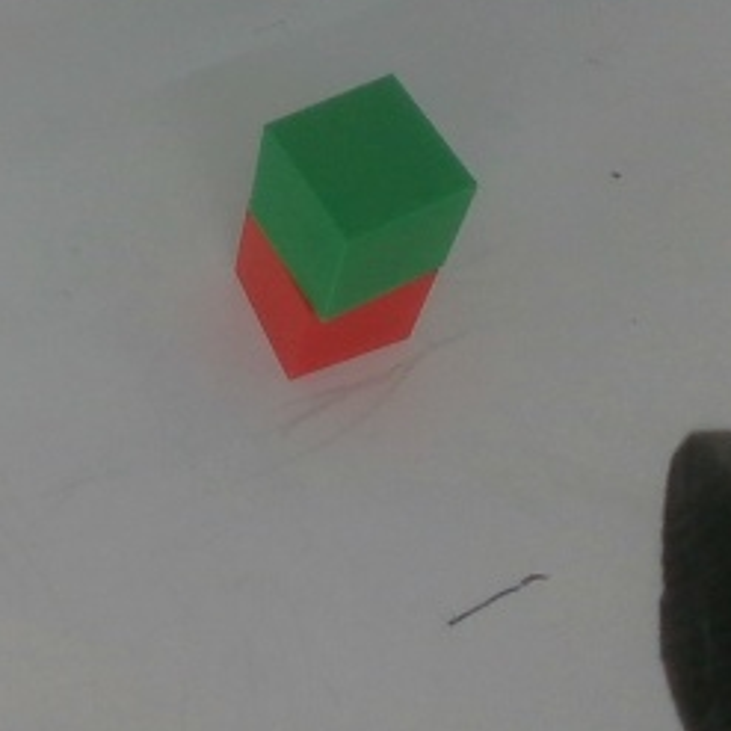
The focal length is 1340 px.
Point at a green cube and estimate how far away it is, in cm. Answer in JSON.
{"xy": [365, 182], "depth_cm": 40.7}
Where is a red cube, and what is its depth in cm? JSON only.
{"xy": [338, 338], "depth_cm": 47.5}
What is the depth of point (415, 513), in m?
0.47
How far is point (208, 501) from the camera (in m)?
0.47
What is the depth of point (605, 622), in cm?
44.9
